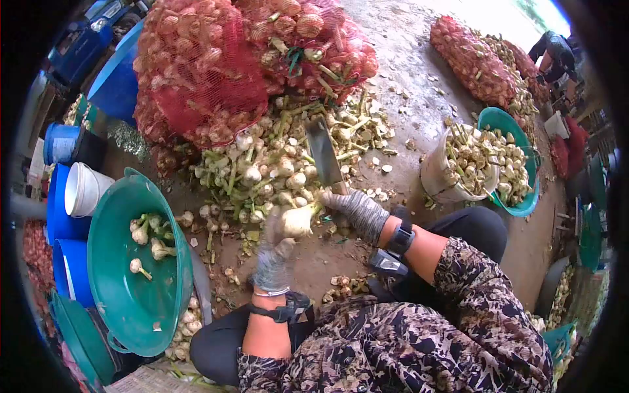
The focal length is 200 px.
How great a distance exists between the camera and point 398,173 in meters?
0.751

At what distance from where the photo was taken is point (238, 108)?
519 millimetres

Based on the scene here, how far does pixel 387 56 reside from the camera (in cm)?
86.2

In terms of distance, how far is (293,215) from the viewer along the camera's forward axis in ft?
1.094

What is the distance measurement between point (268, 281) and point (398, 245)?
0.223 meters

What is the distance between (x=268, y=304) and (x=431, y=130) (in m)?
0.908

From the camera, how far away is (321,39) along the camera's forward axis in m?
0.380

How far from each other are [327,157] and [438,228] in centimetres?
28.6

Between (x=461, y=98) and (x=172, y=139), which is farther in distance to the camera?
(x=461, y=98)

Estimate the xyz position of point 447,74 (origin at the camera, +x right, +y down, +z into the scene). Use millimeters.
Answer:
(770, -738, 812)

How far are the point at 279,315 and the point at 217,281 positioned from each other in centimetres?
52.5

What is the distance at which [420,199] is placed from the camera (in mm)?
735

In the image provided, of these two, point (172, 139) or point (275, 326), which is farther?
point (172, 139)

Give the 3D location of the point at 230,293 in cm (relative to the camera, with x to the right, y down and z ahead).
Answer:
(-34.7, 37.9, 70.2)

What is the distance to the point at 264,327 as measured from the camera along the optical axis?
30.6 cm

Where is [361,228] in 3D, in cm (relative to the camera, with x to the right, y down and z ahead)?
(7.7, 4.7, 33.3)

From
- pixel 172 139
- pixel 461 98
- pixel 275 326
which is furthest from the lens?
pixel 461 98

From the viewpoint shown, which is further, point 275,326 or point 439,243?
point 275,326

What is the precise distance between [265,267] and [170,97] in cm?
52.7

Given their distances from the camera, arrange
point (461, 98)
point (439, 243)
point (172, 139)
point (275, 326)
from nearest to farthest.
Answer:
1. point (439, 243)
2. point (275, 326)
3. point (172, 139)
4. point (461, 98)

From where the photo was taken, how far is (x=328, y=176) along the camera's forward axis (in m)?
0.375

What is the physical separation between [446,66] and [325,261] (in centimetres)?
127.0

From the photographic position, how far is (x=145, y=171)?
845mm
